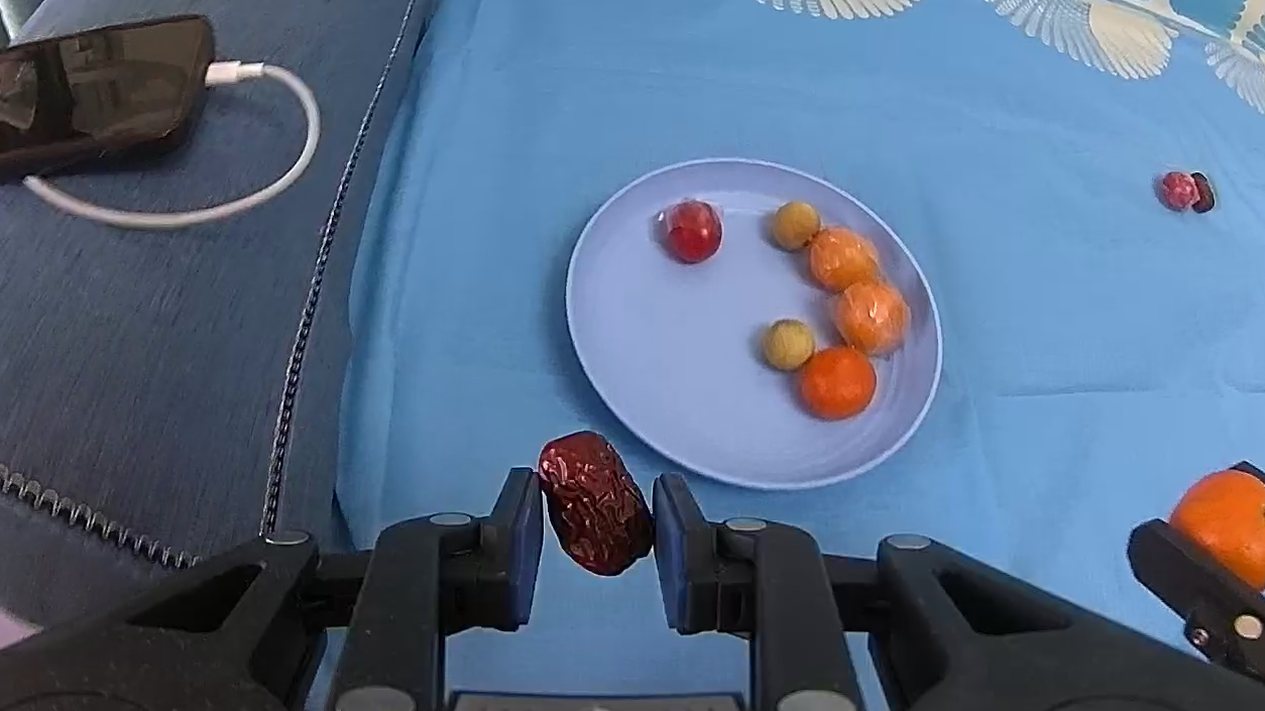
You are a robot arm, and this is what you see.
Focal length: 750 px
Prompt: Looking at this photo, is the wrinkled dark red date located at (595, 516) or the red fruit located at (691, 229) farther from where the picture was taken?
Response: the red fruit

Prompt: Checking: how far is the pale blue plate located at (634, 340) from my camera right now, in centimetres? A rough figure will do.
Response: 38 centimetres

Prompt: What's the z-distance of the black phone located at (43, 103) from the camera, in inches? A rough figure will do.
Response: 9 inches

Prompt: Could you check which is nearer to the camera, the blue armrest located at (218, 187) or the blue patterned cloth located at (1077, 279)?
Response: the blue armrest

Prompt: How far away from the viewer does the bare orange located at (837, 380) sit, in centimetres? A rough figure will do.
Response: 35 centimetres

